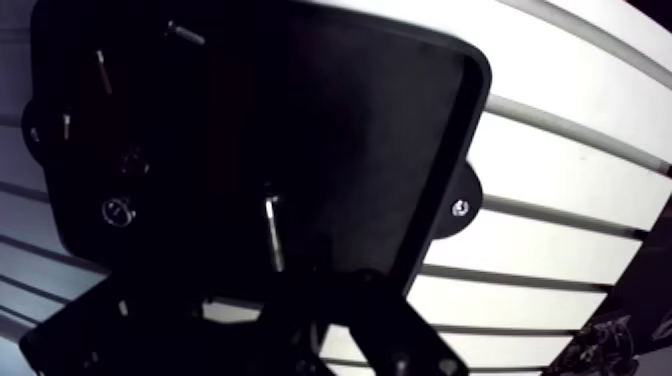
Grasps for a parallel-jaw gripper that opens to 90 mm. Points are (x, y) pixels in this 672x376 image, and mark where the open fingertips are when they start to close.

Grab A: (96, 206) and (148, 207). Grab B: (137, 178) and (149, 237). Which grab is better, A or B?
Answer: A

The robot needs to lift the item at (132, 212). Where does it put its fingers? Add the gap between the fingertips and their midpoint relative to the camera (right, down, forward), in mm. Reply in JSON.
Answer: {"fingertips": [[107, 176], [134, 235]], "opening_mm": 37, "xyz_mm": [-110, 4, 179]}

